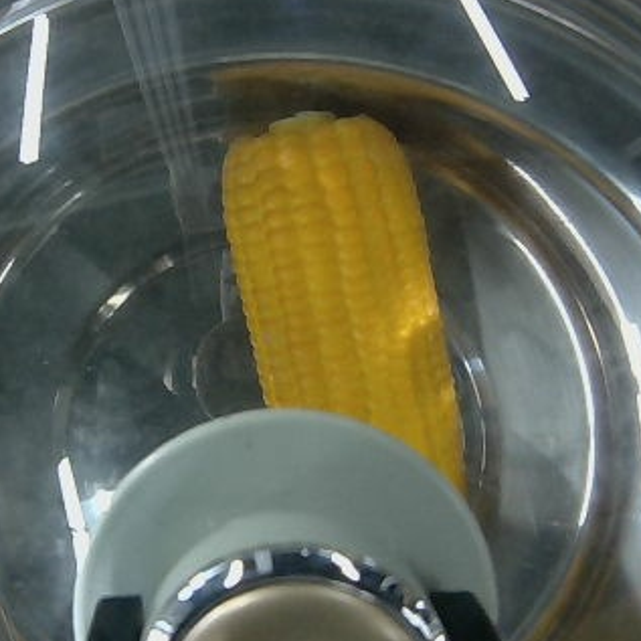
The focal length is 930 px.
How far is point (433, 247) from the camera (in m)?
0.274
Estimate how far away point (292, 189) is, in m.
0.223
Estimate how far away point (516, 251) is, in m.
0.263
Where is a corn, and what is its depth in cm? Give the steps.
Position in the image: (324, 223)
Edge pixels: (249, 326), (434, 291)
Size in the image = √((434 - 249)² + (326 - 291)²) = 188 px
Actual size ≈ 4.7 cm
Distance = focal length · actual size / size in the image = 930 · 4.7 / 188 = 23.2 cm
